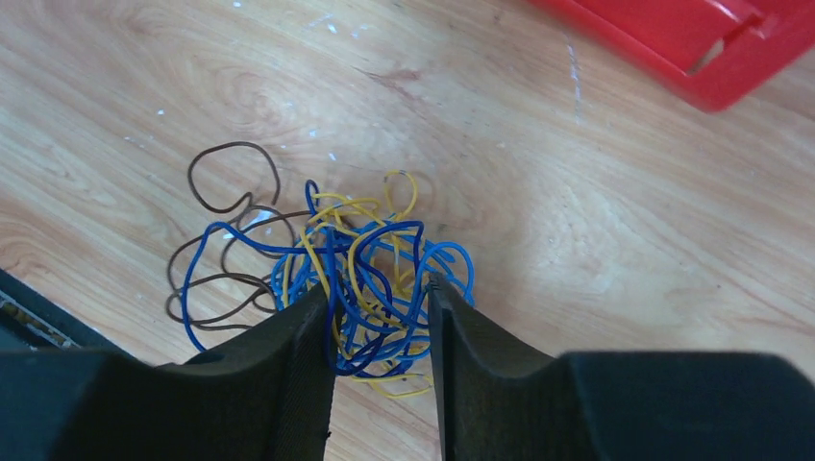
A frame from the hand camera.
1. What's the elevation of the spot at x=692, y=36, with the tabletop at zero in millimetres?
39 mm
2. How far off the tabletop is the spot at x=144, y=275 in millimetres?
0 mm
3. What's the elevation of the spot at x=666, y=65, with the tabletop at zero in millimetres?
32 mm
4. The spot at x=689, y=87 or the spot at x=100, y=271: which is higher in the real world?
the spot at x=689, y=87
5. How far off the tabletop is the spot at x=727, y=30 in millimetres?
44 mm
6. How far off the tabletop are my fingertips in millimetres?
39 mm
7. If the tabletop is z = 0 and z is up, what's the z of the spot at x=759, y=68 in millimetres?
43 mm
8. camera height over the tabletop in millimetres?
177 mm
